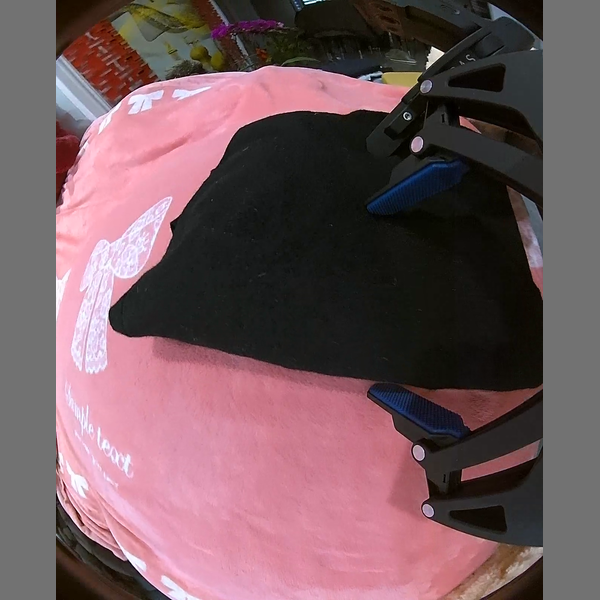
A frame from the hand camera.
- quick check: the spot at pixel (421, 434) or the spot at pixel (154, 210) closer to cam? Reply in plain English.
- The spot at pixel (421, 434) is closest.
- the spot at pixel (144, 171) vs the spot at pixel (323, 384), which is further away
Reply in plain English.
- It's the spot at pixel (144, 171).
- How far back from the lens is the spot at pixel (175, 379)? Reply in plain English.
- Estimated at 140 mm.
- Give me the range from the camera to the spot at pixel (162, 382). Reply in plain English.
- Somewhere near 142 mm.
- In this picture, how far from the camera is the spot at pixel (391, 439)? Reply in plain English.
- The spot at pixel (391, 439) sits about 102 mm away.
